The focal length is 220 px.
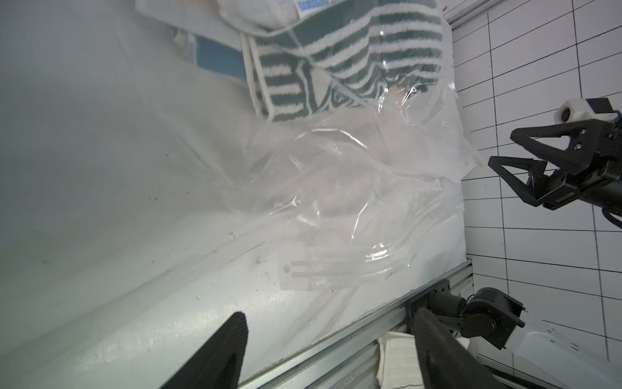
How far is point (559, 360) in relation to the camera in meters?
0.32

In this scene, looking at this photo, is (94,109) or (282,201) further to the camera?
(282,201)

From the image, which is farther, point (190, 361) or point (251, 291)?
point (251, 291)

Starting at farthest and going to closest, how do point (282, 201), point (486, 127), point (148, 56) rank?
point (486, 127) > point (282, 201) > point (148, 56)

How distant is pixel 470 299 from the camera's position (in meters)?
0.41

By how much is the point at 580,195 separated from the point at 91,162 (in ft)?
1.63

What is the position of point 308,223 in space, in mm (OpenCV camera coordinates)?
(-17, 34, 283)

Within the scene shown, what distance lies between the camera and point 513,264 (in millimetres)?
598

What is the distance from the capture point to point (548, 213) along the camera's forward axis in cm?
54.6

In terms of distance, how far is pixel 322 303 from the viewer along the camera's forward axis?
0.29 meters

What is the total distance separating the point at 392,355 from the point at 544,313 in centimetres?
47.2

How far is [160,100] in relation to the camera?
185mm

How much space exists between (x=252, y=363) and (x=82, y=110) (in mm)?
252

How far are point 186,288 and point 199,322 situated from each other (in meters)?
0.03

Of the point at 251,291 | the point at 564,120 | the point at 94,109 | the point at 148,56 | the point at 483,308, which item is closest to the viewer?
the point at 94,109

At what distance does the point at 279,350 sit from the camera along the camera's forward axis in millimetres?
249

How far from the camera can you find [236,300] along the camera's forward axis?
21.9 centimetres

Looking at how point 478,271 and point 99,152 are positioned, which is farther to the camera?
point 478,271

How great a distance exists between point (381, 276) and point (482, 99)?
24.13 inches

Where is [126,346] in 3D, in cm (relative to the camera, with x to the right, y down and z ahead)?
(-14.8, 10.6, 16.4)

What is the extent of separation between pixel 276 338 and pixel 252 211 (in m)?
0.14

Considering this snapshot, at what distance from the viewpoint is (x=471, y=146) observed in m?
0.68

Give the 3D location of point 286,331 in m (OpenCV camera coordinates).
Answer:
(-0.042, 0.150, 0.257)
